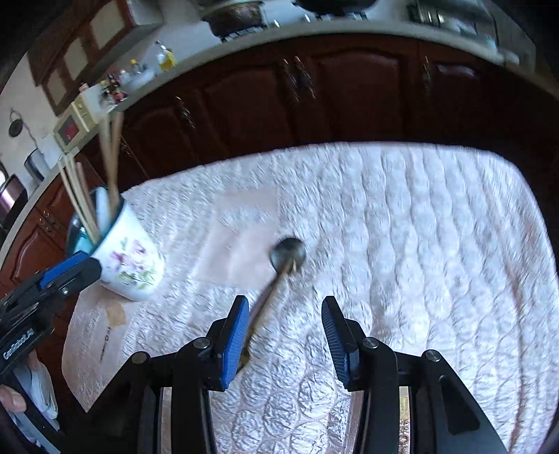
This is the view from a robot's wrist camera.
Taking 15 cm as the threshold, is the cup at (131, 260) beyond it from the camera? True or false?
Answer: True
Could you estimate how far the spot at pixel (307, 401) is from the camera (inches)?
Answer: 5.8 in or so.
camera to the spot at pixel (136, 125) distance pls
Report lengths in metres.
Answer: The depth is 0.651 m.
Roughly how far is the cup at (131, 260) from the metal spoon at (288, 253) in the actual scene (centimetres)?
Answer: Straight line: 19.4 cm.
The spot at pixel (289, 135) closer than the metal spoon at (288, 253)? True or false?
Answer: False
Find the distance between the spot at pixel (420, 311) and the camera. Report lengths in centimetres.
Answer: Estimated at 16.4 cm.
